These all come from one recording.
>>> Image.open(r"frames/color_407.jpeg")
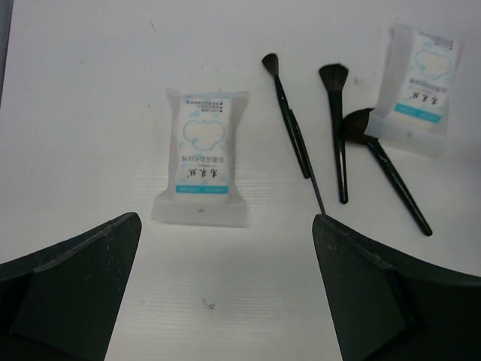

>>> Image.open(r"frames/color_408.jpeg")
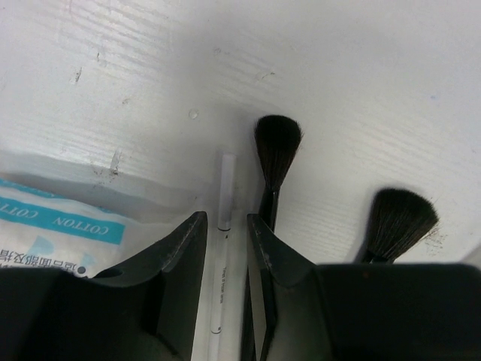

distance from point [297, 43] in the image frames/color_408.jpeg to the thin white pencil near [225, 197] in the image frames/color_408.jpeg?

3.1 in

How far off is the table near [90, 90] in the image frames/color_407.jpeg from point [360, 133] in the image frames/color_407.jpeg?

14.1 in

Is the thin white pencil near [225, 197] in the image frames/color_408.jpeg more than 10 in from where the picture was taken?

no

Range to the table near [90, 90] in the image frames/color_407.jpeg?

15.2 in

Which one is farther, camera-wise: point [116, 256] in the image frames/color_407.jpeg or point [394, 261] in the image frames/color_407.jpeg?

point [116, 256] in the image frames/color_407.jpeg

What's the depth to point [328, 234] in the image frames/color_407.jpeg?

5.0 in

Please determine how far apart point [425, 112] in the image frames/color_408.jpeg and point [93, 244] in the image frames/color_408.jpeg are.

6.6 in

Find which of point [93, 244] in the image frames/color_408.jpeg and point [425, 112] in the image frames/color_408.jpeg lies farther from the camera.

point [425, 112] in the image frames/color_408.jpeg

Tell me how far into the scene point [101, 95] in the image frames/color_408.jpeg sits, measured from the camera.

4.9 in

